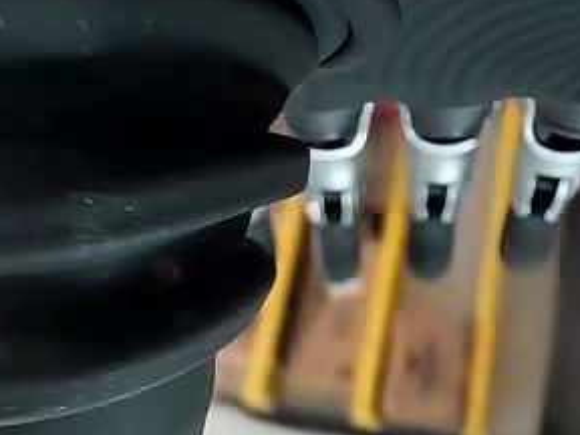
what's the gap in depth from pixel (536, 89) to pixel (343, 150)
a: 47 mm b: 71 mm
a: 47 mm
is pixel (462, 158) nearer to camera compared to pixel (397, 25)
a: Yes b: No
b: No
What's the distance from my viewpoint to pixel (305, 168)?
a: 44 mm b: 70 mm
b: 70 mm
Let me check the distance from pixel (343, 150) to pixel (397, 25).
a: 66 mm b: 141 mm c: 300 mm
a: 66 mm
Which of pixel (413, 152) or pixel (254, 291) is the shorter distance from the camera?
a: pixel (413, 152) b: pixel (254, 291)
b: pixel (254, 291)
